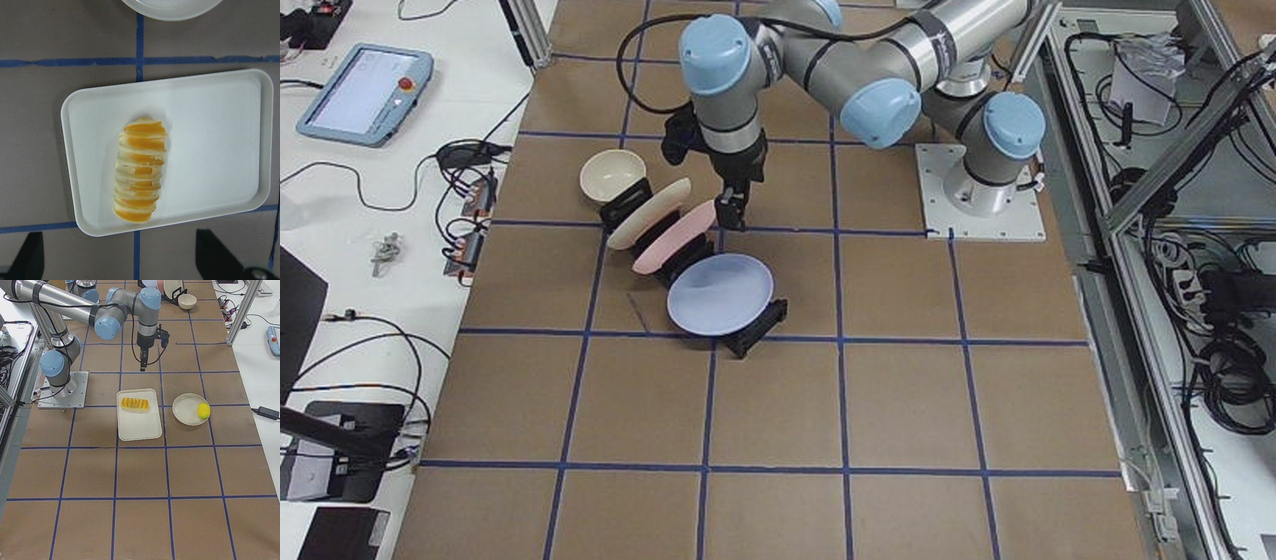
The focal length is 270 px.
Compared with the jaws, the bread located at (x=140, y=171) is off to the right.
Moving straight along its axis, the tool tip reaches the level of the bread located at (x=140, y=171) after 8.0 in.
